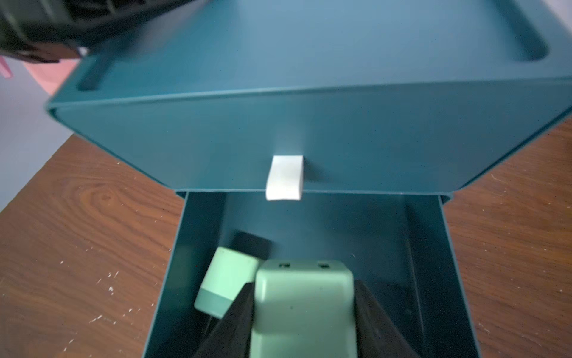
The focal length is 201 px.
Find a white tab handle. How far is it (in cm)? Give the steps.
Pixel: (284, 178)
Opposite edges: (268, 178), (303, 178)
Apparent size = 303 - 268 = 35 px
Actual size ~ 1.5 cm
Depth = focal length * actual size / apparent size = 201 * 1.5 / 35 = 8.6 cm
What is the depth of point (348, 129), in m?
0.076
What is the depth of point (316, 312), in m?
0.077
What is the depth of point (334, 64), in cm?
7.4
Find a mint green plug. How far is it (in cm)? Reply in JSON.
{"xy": [303, 297], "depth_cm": 7.8}
